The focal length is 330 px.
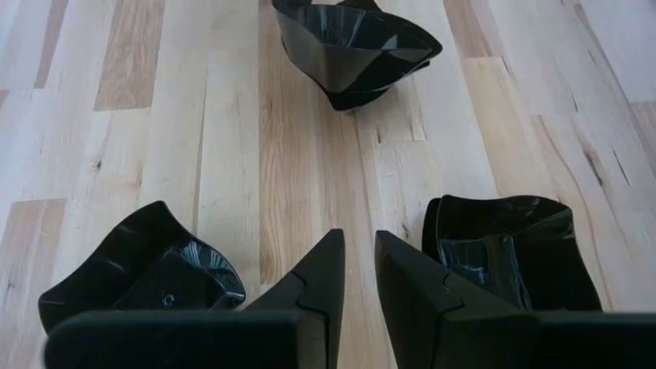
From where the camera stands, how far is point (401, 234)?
23.5 centimetres

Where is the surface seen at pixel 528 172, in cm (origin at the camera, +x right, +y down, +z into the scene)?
(15.3, -1.0, 25.3)

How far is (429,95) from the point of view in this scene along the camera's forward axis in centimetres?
27.8

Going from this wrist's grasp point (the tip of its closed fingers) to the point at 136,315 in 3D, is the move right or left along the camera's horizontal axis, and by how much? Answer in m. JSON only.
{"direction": "left", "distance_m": 0.031}

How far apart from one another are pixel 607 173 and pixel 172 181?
1.087 feet

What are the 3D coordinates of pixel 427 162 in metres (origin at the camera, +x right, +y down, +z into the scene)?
(0.076, -0.018, 0.255)

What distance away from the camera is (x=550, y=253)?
0.20 m

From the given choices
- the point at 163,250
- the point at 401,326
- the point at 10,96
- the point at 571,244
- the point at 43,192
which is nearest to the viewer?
the point at 401,326

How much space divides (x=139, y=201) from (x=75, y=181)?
54 mm

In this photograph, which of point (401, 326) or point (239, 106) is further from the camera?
point (239, 106)

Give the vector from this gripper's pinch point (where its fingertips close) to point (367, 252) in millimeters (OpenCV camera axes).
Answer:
(16, 27, 121)

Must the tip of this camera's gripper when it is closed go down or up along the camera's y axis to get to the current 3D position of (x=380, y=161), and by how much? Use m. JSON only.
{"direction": "up", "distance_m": 0.037}

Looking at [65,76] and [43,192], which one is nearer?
[43,192]

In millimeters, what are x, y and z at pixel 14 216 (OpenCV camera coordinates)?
(-225, 22, 235)

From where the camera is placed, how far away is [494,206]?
0.21 meters

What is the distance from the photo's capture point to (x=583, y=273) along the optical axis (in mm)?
190

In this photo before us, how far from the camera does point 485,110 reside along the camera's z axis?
27.3cm

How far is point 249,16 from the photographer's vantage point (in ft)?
1.01

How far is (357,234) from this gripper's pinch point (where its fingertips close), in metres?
0.13

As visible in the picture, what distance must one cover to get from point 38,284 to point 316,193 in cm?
19.5

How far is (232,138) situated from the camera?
260 millimetres

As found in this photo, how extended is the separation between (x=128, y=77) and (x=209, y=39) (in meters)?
0.08

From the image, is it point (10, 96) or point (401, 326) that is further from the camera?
point (10, 96)

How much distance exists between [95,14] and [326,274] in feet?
1.19

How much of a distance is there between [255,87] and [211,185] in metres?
0.09

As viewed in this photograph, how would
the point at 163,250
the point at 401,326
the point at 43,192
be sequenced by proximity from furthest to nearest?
the point at 43,192
the point at 163,250
the point at 401,326

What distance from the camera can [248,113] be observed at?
26.9 centimetres
